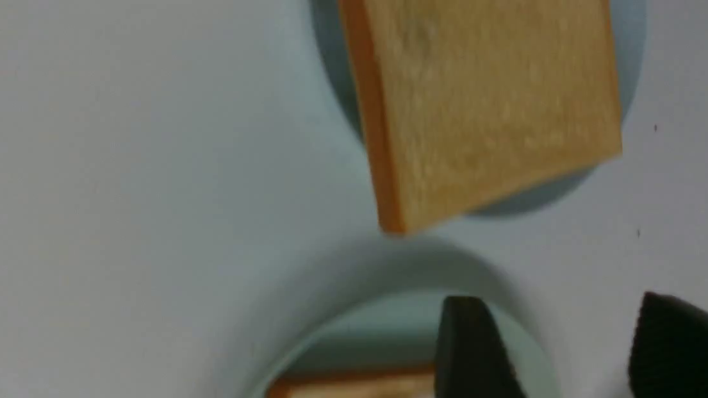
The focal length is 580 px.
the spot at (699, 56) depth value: 36 centimetres.
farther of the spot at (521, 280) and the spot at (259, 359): The spot at (521, 280).
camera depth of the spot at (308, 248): 24 centimetres.
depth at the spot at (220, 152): 22 centimetres.
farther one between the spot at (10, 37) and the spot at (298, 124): The spot at (298, 124).
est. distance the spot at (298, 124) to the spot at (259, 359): 10 centimetres.
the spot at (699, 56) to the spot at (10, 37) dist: 37 centimetres.
